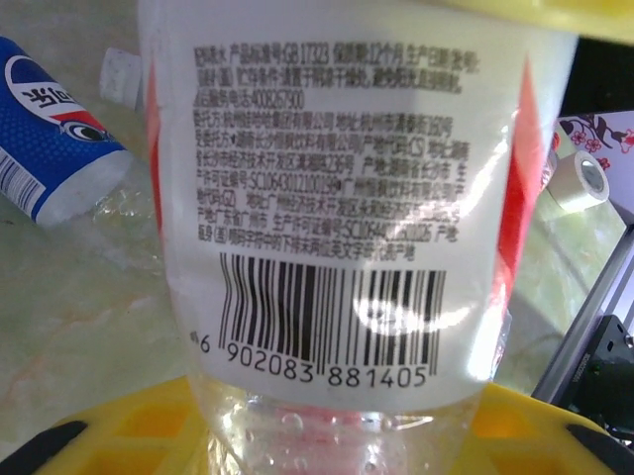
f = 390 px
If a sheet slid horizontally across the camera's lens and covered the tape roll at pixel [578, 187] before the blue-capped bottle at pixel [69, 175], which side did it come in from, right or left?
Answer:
right
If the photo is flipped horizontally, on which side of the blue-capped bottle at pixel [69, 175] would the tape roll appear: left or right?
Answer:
left
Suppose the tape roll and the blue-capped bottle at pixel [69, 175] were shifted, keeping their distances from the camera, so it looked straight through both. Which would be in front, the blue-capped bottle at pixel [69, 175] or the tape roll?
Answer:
the blue-capped bottle
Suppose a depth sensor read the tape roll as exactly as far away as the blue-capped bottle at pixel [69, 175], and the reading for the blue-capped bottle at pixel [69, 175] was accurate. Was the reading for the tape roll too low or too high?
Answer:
too low
